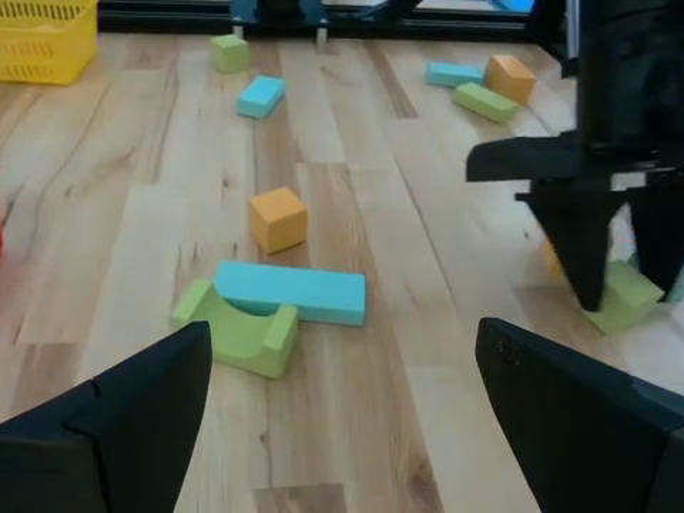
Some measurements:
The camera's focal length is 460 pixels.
Distance from the surface at (x=542, y=237) to the surface at (x=644, y=480) (inches)? A rough figure will do.
13
distance camera the surface at (x=542, y=237)
[inches] A rough figure will do.
14
In this picture, how far from the camera is the surface at (x=166, y=473) (inches)? A rough figure will do.
3
How far off is the surface at (x=616, y=133) from whoever took this picture (inches)? A rough figure will do.
10
If I'm looking through this camera, how far away is the surface at (x=319, y=42) (inches)? A rough figure will do.
23
I want to know how far the surface at (x=277, y=83) is from the camera. [inches] A rough figure will do.
18
